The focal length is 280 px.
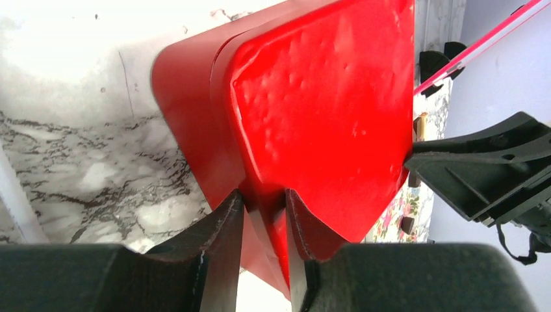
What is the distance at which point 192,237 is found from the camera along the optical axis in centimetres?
8.4

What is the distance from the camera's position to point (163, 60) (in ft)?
0.46

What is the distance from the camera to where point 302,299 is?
61mm

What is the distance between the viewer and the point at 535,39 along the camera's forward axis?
0.58m

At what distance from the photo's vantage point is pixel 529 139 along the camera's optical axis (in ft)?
0.84

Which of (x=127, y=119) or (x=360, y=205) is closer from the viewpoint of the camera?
(x=127, y=119)

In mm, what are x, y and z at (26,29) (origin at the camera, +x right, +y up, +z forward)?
(-99, 51, 109)

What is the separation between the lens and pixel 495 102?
2.115 ft

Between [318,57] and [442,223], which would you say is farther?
[442,223]

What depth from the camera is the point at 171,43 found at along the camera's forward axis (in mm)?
152

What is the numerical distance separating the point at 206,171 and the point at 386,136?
0.479ft

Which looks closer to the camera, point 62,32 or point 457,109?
point 62,32

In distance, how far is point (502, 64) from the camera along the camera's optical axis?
62.3 cm

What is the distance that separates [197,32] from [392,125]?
0.531 feet

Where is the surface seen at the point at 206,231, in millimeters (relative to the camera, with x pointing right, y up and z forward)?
(-23, -23, 89)

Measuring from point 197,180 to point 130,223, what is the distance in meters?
0.04

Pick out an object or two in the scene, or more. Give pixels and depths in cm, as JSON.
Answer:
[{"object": "tin", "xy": [325, 110], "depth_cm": 15.9}]

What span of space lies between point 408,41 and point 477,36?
56.3 cm
